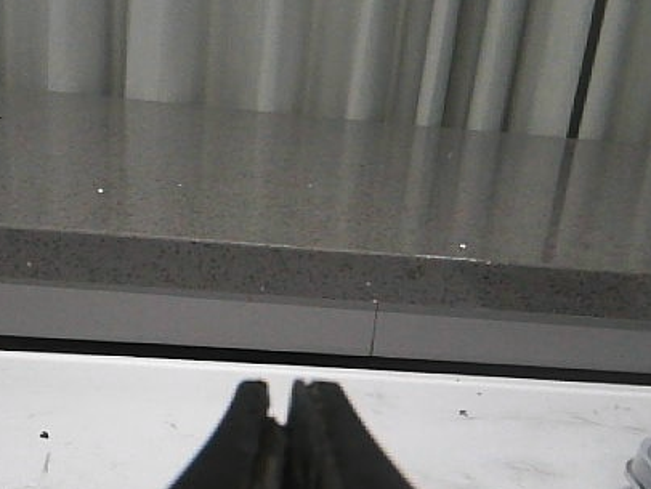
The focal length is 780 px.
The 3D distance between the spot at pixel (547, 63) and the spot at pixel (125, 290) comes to 84 centimetres.
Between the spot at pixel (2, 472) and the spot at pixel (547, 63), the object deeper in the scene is the spot at pixel (547, 63).
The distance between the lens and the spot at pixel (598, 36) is 119 centimetres.
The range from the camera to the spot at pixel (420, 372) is 61 centimetres.
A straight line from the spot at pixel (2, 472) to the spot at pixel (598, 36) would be 105 centimetres long.
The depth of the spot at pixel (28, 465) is 44 centimetres.
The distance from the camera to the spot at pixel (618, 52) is 119 centimetres.
